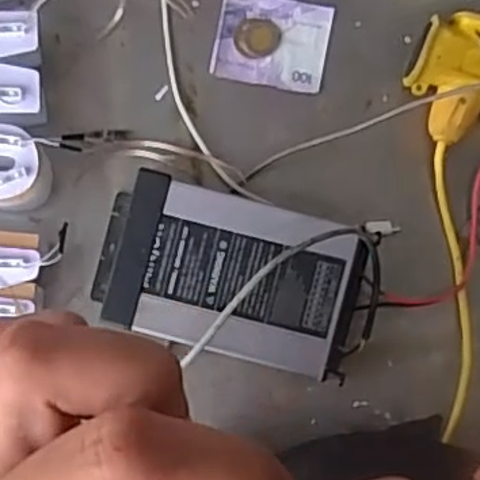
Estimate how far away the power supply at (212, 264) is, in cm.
55.8
